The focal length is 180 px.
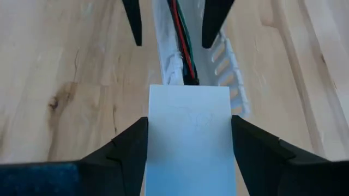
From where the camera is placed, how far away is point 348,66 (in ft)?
0.785

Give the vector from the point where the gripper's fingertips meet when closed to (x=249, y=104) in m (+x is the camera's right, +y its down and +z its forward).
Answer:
(0.070, -0.012, 0.075)

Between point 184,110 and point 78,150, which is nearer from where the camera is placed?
point 184,110

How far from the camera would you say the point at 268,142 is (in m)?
0.074

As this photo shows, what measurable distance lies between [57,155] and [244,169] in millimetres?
130

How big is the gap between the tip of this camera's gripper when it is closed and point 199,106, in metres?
0.025

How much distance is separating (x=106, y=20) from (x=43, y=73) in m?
0.079

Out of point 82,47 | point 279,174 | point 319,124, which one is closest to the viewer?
point 279,174

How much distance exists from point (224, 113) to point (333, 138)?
183 millimetres

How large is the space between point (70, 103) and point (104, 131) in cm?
3.7

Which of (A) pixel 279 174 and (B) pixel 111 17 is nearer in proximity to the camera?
(A) pixel 279 174

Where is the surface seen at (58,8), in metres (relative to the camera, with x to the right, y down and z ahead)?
(-0.114, -0.090, 0.175)

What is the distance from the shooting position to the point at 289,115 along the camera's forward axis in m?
0.190

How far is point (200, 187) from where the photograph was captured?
84 mm

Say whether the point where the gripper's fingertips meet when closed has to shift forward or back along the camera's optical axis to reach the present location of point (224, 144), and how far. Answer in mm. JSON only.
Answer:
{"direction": "back", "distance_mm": 20}

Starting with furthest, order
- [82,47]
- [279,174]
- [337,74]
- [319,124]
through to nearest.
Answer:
1. [337,74]
2. [319,124]
3. [82,47]
4. [279,174]

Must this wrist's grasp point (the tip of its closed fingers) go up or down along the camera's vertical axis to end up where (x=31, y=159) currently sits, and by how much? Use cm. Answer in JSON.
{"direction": "down", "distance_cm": 2.6}

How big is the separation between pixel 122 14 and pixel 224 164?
0.178 m

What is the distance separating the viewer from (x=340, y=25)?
0.269 m

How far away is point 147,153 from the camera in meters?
0.087

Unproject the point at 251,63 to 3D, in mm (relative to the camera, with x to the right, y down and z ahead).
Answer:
(92, -40, 205)

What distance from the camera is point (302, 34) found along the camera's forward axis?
24.3cm

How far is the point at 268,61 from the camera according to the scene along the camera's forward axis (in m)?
0.212

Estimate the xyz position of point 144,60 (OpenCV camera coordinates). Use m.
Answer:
(-0.028, -0.037, 0.176)

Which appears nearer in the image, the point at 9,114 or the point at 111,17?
the point at 9,114

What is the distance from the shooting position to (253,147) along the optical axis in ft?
0.250
